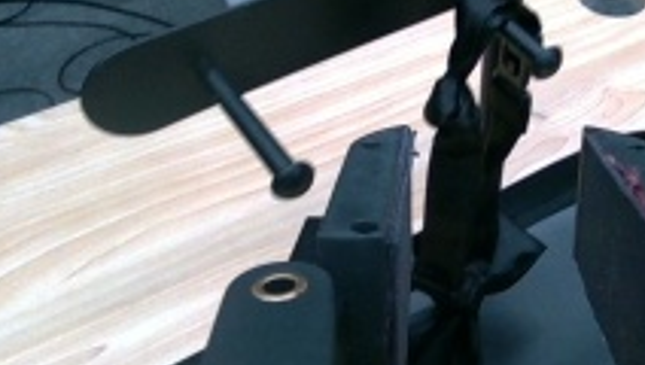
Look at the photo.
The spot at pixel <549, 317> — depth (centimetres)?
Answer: Somewhere near 29.6 centimetres.
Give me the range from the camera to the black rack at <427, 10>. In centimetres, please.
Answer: I'd say 17.1 centimetres.
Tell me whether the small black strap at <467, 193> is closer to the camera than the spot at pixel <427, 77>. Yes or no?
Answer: yes
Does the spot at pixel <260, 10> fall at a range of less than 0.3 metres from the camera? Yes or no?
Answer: yes
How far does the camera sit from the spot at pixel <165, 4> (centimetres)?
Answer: 161.7 centimetres, roughly.
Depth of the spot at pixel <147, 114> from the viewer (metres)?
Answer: 0.151 metres, roughly.
